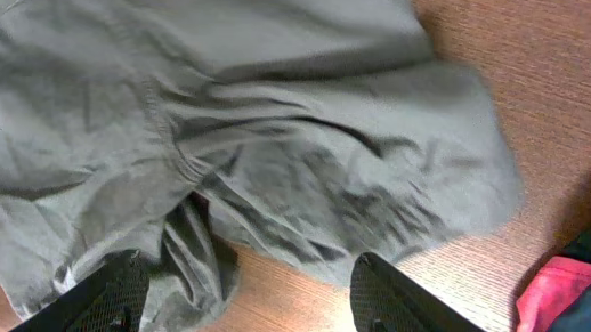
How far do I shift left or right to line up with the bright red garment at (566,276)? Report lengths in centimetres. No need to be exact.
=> From here, 23 cm right.
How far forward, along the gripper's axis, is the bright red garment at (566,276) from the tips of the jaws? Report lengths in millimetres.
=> Still 133 mm.
